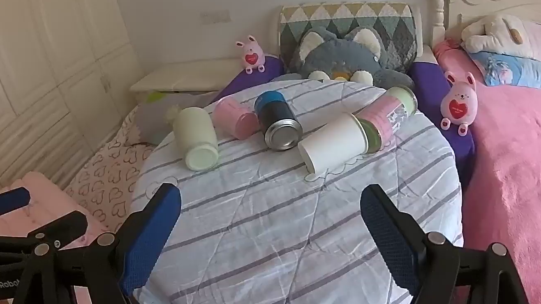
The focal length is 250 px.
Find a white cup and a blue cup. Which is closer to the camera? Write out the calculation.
White cup: pixel (339, 141), depth ≈ 34.6 cm
Blue cup: pixel (269, 96), depth ≈ 47.0 cm
Compare the depths: 34.6 < 47.0
Closer to the camera: white cup
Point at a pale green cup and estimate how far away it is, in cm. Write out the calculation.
Position in the image: (195, 135)
Opposite edges: (177, 145), (215, 132)
Apparent size = √((215 − 177)² + (145 − 132)²) = 40 px
True size ≈ 6.8 cm
Depth = focal length × true size / apparent size = 250 × 6.8 / 40 = 42.5 cm
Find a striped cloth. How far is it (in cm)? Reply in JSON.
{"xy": [271, 261], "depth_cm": 26.0}
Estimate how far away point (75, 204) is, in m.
0.727
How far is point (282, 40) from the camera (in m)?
1.204
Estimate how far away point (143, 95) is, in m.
1.606
